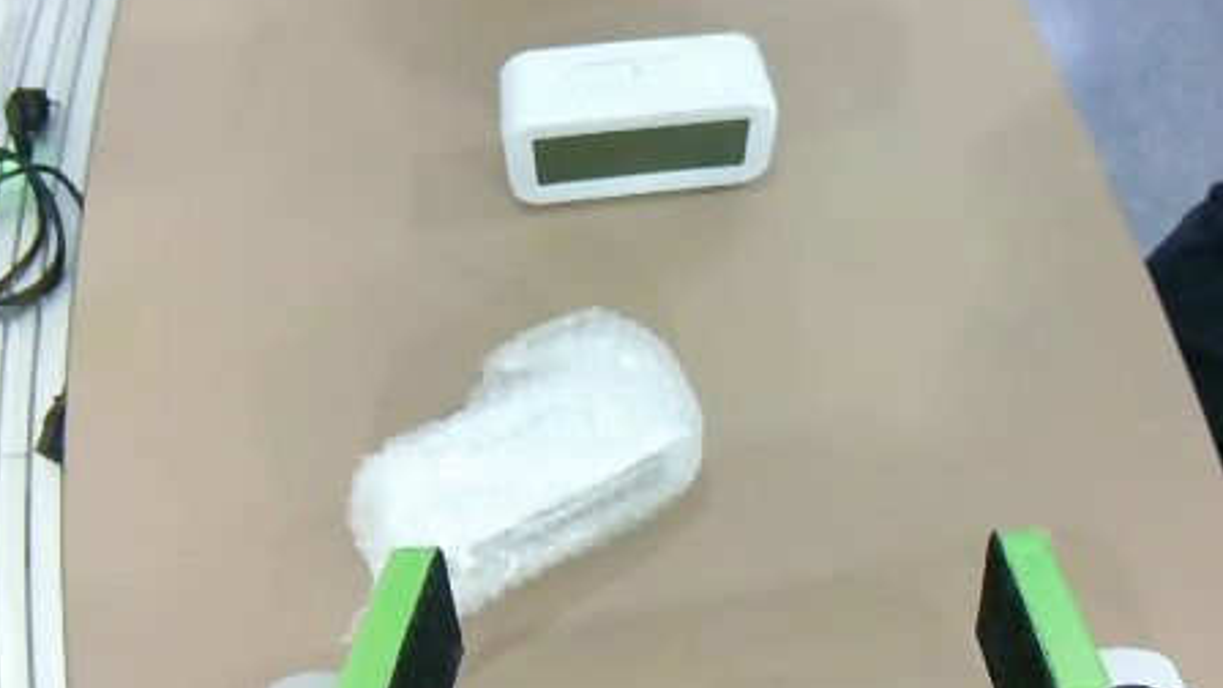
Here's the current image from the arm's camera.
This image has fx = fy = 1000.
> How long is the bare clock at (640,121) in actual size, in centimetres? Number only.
13.5
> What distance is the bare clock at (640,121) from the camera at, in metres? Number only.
0.473
